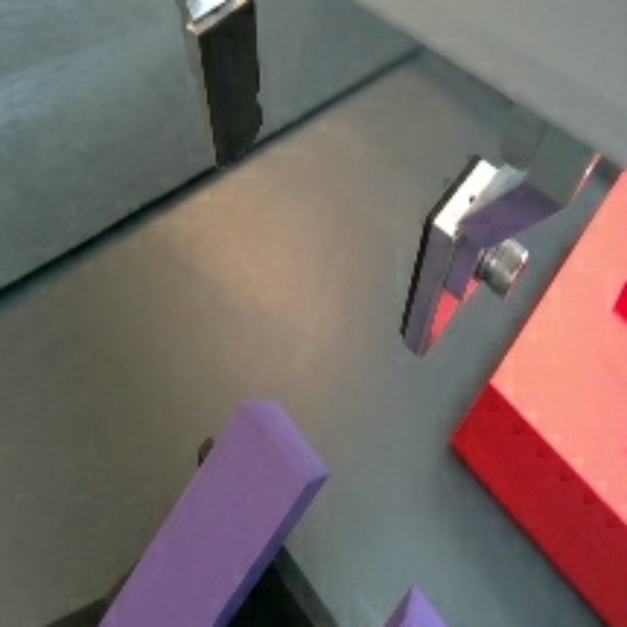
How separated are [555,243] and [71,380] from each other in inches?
14.55

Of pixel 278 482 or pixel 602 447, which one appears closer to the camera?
pixel 278 482

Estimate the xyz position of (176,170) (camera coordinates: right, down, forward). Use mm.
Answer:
(-97, -76, 317)

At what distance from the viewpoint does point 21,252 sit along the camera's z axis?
256mm

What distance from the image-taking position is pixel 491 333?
320mm

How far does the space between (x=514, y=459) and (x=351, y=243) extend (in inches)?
6.16

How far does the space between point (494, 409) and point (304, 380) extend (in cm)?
10.4

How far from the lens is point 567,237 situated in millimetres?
392

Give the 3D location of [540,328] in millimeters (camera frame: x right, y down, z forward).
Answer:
(126, 6, 255)

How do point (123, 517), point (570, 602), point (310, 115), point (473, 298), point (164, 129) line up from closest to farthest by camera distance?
point (123, 517) → point (570, 602) → point (164, 129) → point (473, 298) → point (310, 115)

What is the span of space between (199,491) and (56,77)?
0.226m

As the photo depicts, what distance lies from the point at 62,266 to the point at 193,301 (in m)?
0.082

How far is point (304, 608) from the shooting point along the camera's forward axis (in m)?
0.165

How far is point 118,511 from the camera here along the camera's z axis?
213 mm

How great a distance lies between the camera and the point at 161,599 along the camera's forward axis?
5.86 inches

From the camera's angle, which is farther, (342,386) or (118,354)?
(342,386)

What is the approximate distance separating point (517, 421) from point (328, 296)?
13.0 centimetres

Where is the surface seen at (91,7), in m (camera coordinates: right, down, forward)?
(-0.141, -0.146, 0.282)

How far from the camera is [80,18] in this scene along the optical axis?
27.7 cm

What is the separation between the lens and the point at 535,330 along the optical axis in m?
0.253

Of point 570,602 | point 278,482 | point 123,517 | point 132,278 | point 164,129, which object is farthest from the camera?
point 164,129

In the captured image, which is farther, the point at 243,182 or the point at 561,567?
the point at 243,182

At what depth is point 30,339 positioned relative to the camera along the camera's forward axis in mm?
246
